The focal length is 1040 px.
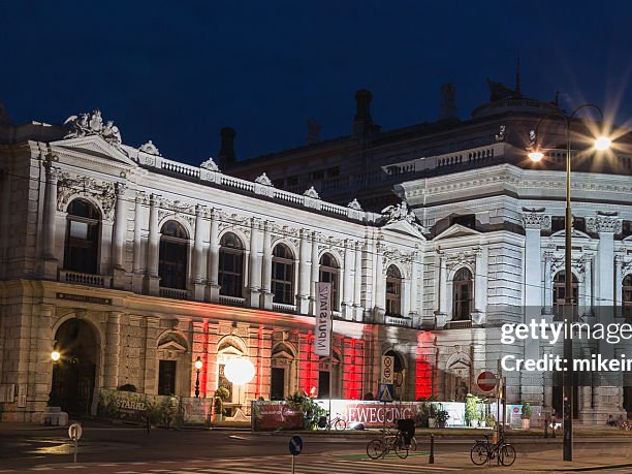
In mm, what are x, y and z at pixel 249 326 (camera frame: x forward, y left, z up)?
(58300, 3686, -4999)

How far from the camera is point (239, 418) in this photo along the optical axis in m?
54.7

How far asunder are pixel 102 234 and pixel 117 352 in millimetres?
5806

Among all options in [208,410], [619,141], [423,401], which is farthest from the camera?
[619,141]

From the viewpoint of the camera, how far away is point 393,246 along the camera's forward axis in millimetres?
68132

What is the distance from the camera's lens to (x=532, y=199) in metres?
67.0

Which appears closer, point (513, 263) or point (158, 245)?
point (158, 245)

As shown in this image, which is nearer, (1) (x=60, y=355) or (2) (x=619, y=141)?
(1) (x=60, y=355)

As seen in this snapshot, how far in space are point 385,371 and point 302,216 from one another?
79.0 feet

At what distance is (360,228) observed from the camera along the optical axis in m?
66.1

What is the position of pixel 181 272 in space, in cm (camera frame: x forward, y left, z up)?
(5653, 722, -189)

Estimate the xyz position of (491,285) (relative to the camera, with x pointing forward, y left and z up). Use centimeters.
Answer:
(6589, -1117, -310)

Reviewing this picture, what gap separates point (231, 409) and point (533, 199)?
25.2m

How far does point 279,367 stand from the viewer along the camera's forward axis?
60.3 meters

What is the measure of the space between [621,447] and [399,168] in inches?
1263

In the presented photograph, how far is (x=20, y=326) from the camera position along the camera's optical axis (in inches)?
1888

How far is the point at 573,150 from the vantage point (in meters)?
71.8

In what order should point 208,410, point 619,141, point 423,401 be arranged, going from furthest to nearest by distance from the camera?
point 619,141, point 423,401, point 208,410

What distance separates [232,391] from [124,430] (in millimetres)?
12621

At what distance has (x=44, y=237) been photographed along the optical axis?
49371 millimetres

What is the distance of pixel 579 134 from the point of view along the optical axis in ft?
245

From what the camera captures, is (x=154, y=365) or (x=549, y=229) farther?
(x=549, y=229)

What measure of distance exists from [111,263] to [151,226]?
10.9 ft
